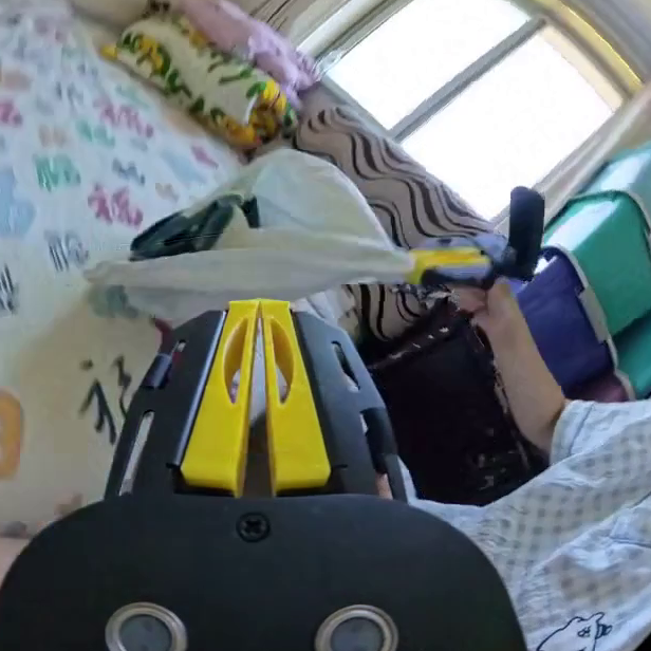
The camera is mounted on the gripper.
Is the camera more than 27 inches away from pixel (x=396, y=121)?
yes
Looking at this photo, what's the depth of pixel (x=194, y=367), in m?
~0.082 metres
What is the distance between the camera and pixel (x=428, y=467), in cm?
~84.2 centimetres
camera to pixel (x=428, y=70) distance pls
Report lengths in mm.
~1341 millimetres
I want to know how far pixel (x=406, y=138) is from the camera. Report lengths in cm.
~146.2 centimetres
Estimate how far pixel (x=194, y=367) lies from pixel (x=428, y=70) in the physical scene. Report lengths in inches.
~82.3 inches
